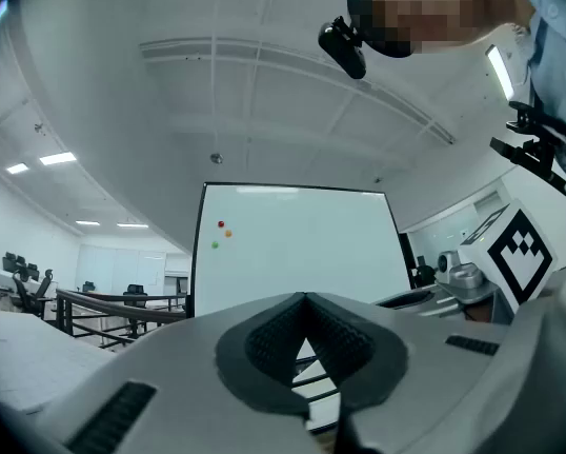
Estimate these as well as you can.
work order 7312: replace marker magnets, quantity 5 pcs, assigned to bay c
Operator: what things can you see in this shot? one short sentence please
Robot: there's a board with small coloured dots, a cube with a black and white marker, some office chairs, a railing, ceiling lights and part of a person at the top right.
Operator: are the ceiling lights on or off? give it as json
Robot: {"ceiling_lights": "on"}
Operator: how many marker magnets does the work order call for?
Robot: 5 pcs
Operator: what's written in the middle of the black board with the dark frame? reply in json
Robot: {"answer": "the board is white, not black, and no writing can be seen on it"}
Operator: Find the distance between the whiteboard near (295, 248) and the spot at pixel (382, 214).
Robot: 65.9 cm.
